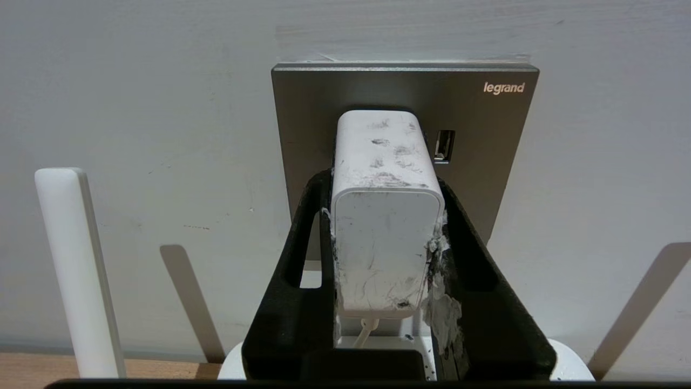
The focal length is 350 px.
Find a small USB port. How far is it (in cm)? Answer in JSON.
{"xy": [445, 135], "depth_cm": 12.9}
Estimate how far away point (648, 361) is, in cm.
20.7
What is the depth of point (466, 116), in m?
0.125
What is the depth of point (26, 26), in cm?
12.2
